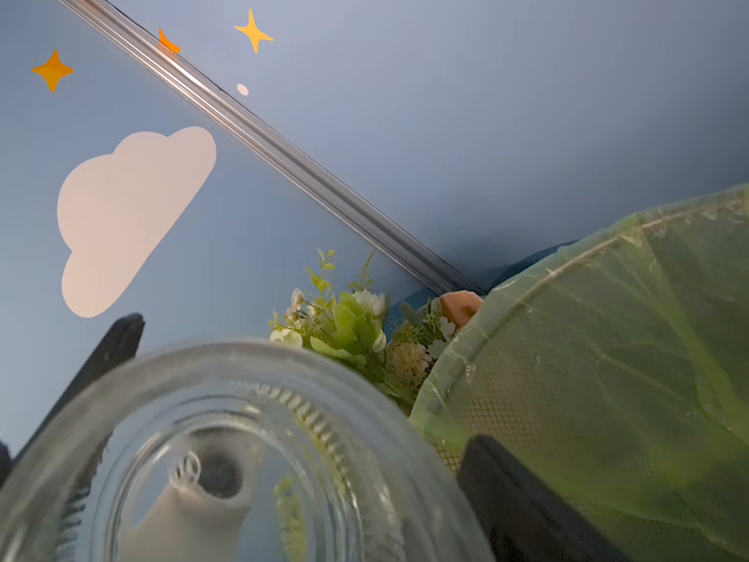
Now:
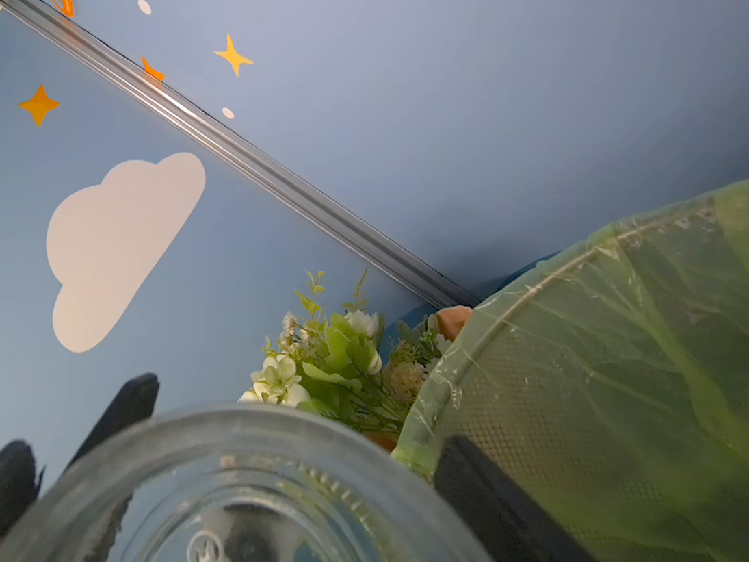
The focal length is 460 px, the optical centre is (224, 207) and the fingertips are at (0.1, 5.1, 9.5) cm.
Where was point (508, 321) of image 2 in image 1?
[525, 302]
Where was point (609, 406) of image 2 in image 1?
[617, 387]
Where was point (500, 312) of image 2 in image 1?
[518, 293]
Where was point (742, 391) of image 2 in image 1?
[746, 377]
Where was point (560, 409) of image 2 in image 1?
[569, 388]
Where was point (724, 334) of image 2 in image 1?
[734, 322]
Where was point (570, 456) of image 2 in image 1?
[574, 433]
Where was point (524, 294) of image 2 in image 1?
[544, 276]
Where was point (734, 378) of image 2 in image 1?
[740, 365]
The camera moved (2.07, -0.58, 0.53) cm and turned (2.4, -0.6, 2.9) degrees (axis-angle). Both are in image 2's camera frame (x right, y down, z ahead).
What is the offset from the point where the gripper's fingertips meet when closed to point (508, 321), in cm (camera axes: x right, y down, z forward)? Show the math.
Match in image 1: (525, 302)
Lens distortion: small
With the camera's turn undone = (525, 302) rotated by (-2.4, 0.6, -2.9) degrees = (540, 307)
Shift in x = 540 - 508 = 32 px
Pixels from centre = 540 - 224 = 316 px
Depth = (focal length × move right - pixels from centre × move ahead) / shift = (460 × 2.07 - 316 × 0.53) / 32 = (952.2 - 167.48) / 32 = 784.72 / 32 = 24.5 cm
Right of the camera ≈ 15.1 cm
Down from the camera ≈ 5.7 cm
From the fingertips = (right, down, depth) - fingertips = (15.1, 5.7, 24.5) - (0.1, 5.1, 9.5) = (15.0, 0.6, 15.0) cm
If I closed now, would that point be between the fingertips? no
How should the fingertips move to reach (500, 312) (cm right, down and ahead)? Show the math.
Match in image 1: (518, 293)
Lens distortion: small
With the camera's turn undone = (518, 293) rotated by (-2.4, 0.6, -2.9) degrees = (532, 298)
Shift in x = 532 - 500 = 32 px
Pixels from centre = 532 - 224 = 308 px
Depth = (focal length × move right - pixels from centre × move ahead) / shift = (460 × 2.07 - 308 × 0.53) / 32 = (952.2 - 163.24) / 32 = 788.96 / 32 = 24.7 cm
Right of the camera ≈ 14.8 cm
Down from the camera ≈ 5.3 cm
From the fingertips = (right, down, depth) - fingertips = (14.8, 5.3, 24.7) - (0.1, 5.1, 9.5) = (14.7, 0.2, 15.2) cm
If I closed now, would that point be between the fingertips? no
